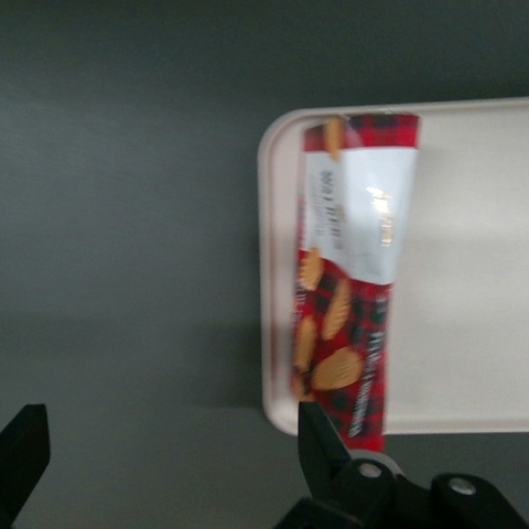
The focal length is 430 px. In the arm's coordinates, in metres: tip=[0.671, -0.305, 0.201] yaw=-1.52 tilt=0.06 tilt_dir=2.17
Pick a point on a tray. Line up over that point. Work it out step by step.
Tray: pixel (468, 368)
Where the gripper would land: (196, 288)
Offset right in the picture ≈ 0.224 m
Offset up in the picture ≈ -0.067 m
Picture right, in the arm's axes = (cos(yaw), sin(yaw)) = (cos(-1.52), sin(-1.52)) = (0.051, -0.999)
Picture up, in the arm's axes = (-sin(yaw), cos(yaw)) = (0.999, 0.051)
Move = offset right × picture right + offset up × picture up = 0.224 × (0.051, -0.999) + (-0.067) × (0.999, 0.051) = (-0.056, -0.227) m
New position = tip + move = (0.671, -0.305) + (-0.056, -0.227) = (0.615, -0.532) m
Length of the move = √((-0.056)² + (-0.227)²) = 0.234 m
Lined up to begin with (within 0.02 m)? 0.234 ≥ 0.02, so no
